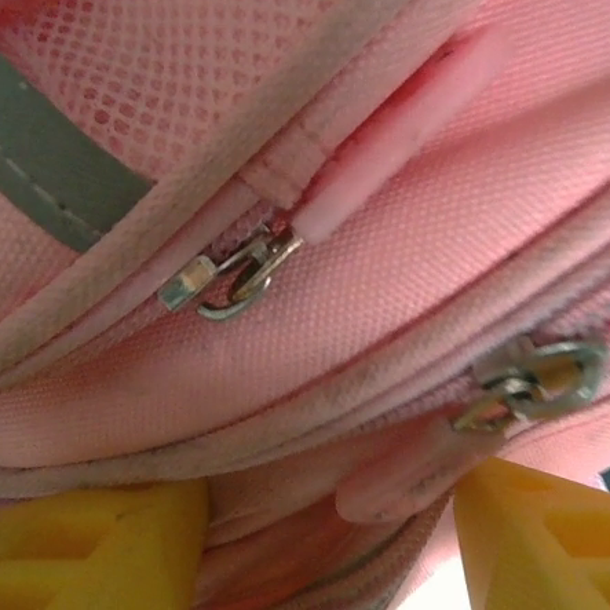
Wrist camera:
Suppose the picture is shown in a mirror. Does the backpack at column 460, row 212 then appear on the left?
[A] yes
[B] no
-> A
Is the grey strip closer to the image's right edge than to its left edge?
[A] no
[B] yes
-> A
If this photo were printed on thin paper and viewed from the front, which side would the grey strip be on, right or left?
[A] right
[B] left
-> B
